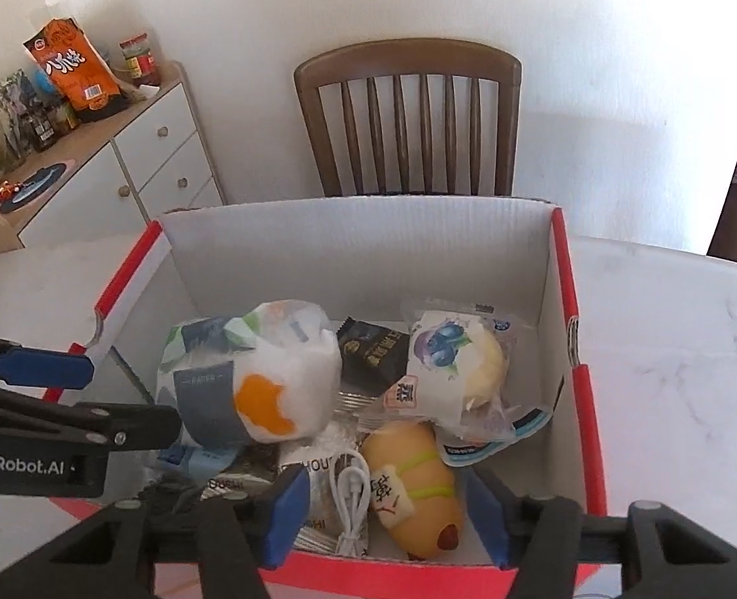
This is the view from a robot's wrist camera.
The camera's distance to the box located at <362, 256> comes out to thirty-four centimetres.
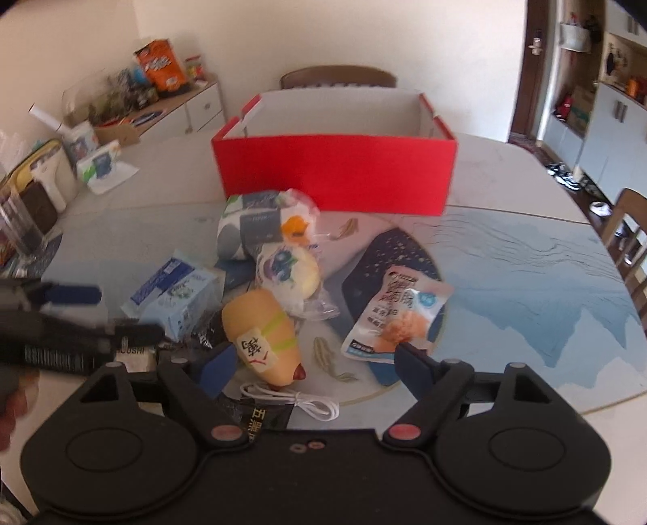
The camera's distance to the red box located at <336, 174> comes out to thirty-three centimetres.
